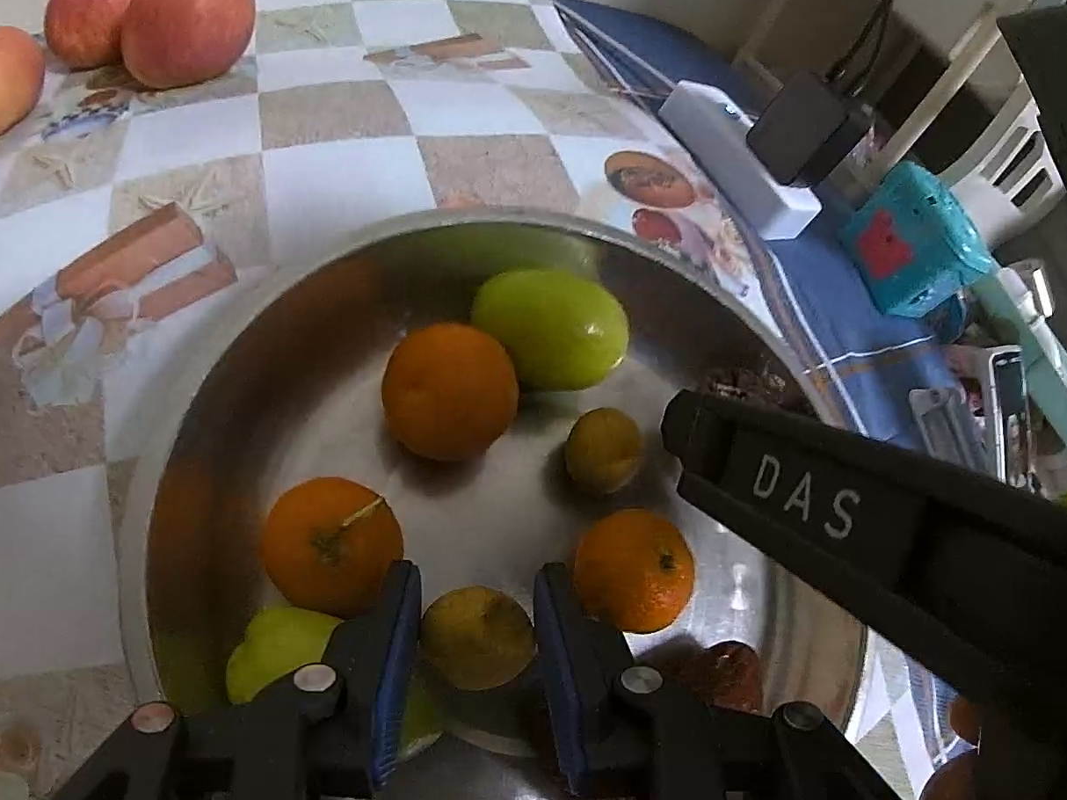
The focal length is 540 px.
open gripper how much for the small yellow fruit at (605, 440)? -> 2.4 cm
Compute the norm of the vector from the green fruit at (561, 329) to the small yellow fruit at (605, 440). -> 3.5 cm
